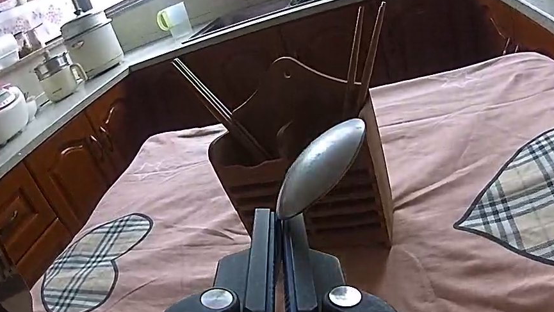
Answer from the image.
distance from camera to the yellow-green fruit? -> There isn't a yellow-green fruit in this view.
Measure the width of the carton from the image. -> I can't tell, because I don't see any carton.
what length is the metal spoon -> Around 0.038 m, longest side.
